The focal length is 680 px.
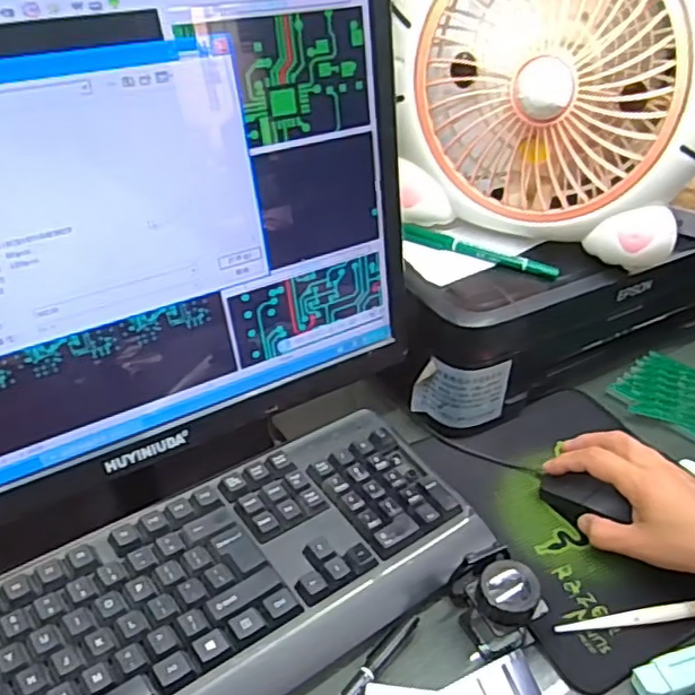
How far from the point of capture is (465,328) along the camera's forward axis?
0.52 metres

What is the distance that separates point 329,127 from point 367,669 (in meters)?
0.34

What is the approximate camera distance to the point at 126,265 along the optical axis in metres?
0.42

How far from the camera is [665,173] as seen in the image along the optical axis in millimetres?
516

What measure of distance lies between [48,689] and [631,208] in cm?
51.2

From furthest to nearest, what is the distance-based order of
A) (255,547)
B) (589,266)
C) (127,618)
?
(589,266) → (255,547) → (127,618)

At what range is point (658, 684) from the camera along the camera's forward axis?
37.8 cm

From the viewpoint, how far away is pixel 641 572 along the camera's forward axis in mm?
446

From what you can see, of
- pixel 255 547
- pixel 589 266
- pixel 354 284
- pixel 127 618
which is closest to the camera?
pixel 127 618

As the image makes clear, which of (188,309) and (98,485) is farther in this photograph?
(98,485)

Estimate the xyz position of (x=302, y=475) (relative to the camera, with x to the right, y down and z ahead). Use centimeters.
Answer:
(-3.2, 9.4, 49.3)

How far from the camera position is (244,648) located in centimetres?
39.6

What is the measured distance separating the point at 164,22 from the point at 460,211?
11.17 inches

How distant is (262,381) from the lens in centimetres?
49.4

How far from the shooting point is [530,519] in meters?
0.50

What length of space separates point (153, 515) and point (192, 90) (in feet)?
0.85

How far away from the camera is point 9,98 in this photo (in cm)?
36.4

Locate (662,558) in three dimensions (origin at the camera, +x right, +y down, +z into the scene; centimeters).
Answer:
(21.5, 14.4, 43.3)

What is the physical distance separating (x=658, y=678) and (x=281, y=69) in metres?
0.43

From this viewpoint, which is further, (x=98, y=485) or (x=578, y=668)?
(x=98, y=485)

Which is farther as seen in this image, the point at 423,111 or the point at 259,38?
the point at 423,111

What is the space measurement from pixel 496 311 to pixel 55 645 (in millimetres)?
373

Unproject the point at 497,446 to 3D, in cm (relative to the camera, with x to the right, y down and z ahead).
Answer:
(13.2, 8.8, 58.4)
